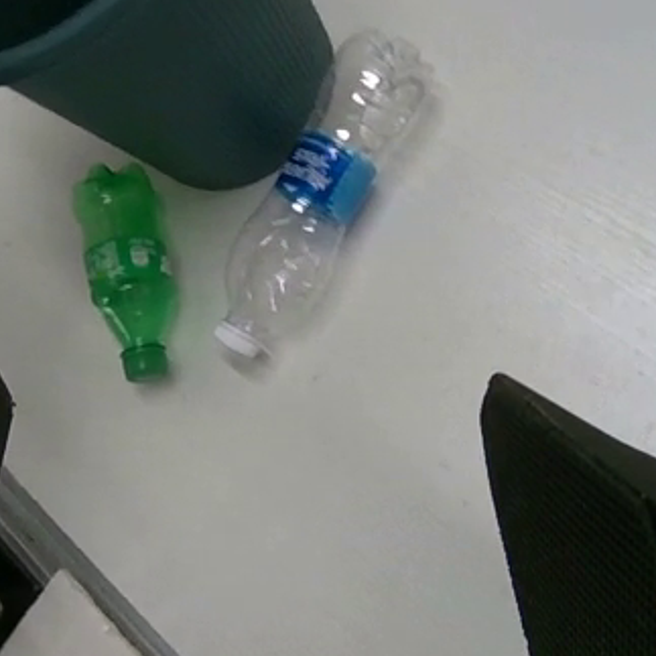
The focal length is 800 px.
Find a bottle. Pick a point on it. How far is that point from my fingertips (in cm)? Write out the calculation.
Where the fingertips would meet: pixel (243, 389), depth ~ 14.9 cm
Bottle: pixel (378, 84), depth ~ 51.6 cm
Forward = object depth - fingertip depth = 51.6 - 14.9 = 36.7 cm
Right of the fingertips ~ 7.2 cm
Down from the fingertips ~ -15.7 cm
Total distance = sqrt(forward**2 + right**2 + down**2) = sqrt(36.7**2 + 7.2**2 + (-15.7)**2) = 40.6 cm
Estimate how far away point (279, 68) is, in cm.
50.3
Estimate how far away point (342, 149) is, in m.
0.51
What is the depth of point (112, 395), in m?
0.59
